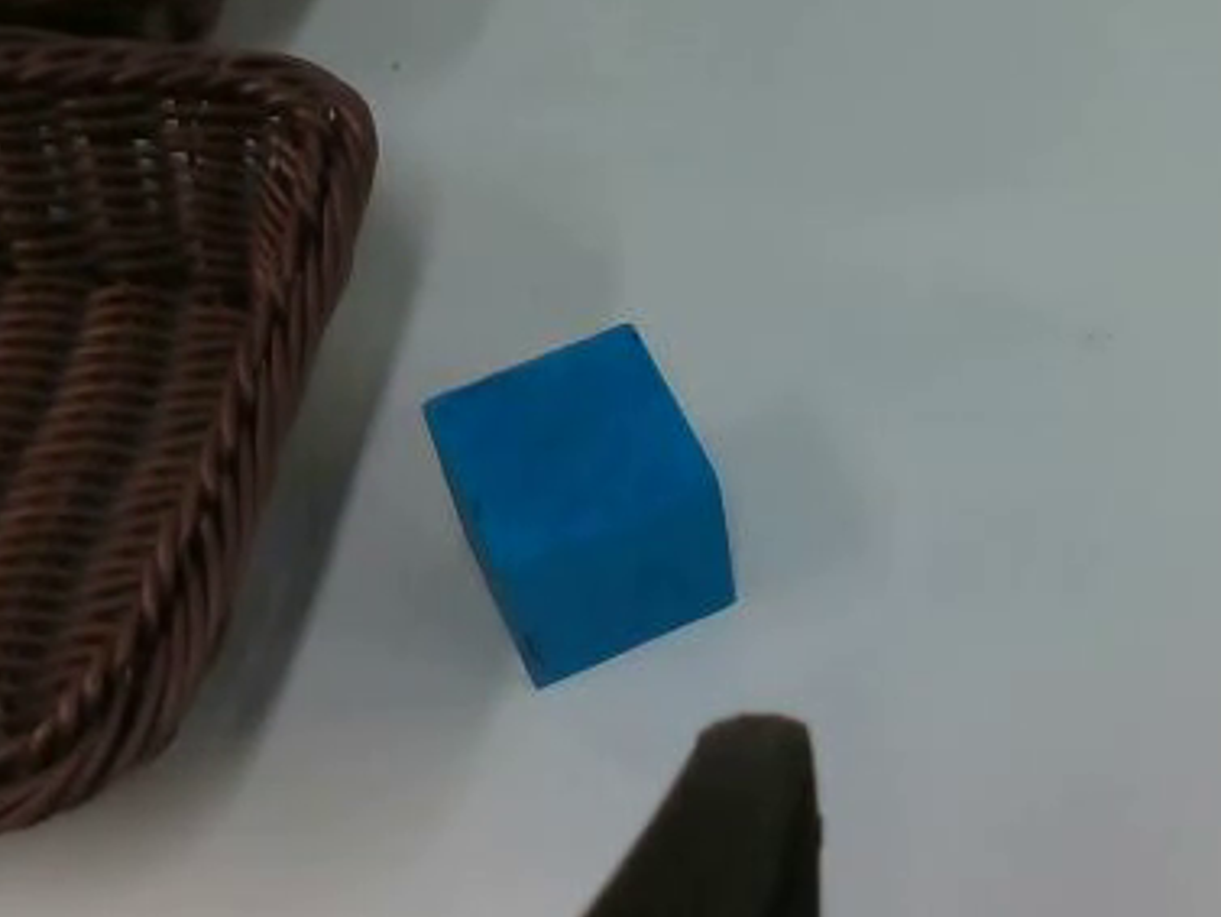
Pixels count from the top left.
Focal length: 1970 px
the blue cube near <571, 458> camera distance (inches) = 16.3
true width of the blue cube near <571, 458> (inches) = 2.0
